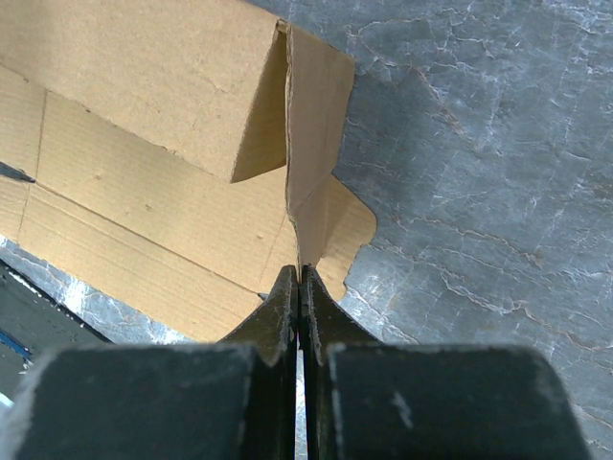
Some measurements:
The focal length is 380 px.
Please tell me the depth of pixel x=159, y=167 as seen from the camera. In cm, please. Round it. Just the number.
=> 22
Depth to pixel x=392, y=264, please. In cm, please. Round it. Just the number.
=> 20
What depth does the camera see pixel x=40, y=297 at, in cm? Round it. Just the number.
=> 28
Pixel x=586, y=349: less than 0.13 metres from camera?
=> No
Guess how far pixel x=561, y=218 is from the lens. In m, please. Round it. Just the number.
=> 0.17
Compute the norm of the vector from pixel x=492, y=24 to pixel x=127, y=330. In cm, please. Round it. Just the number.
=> 28
